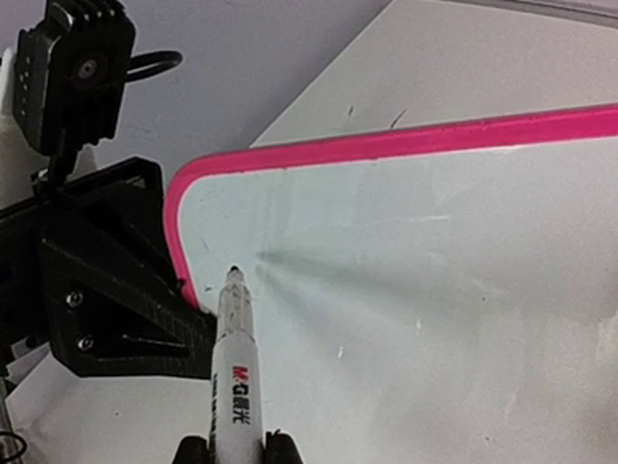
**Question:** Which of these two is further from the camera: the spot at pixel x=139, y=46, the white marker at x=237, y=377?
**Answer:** spot at pixel x=139, y=46

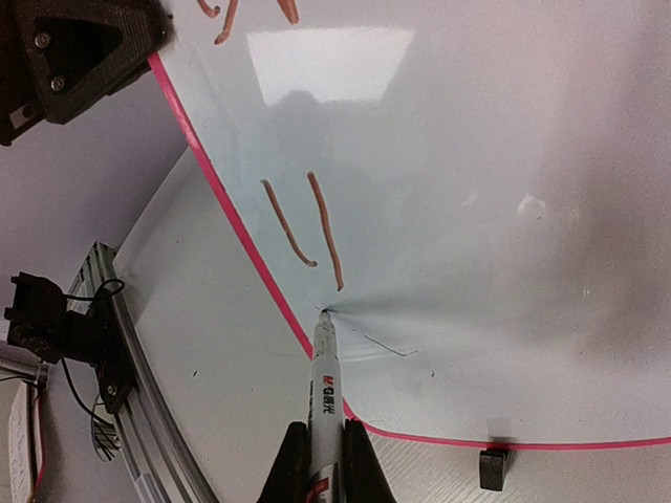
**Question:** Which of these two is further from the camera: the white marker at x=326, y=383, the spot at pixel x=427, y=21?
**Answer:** white marker at x=326, y=383

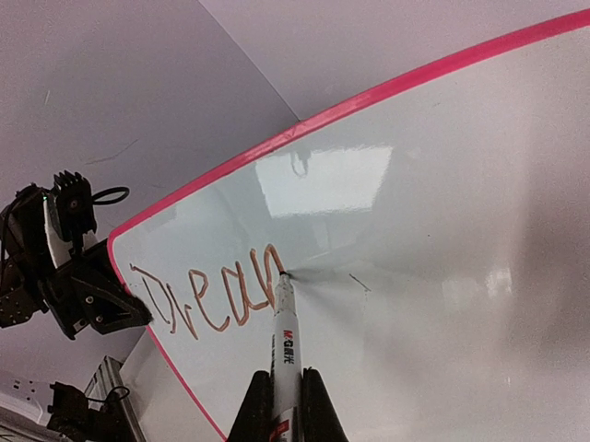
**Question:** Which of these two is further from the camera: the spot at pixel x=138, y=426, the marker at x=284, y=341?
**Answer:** spot at pixel x=138, y=426

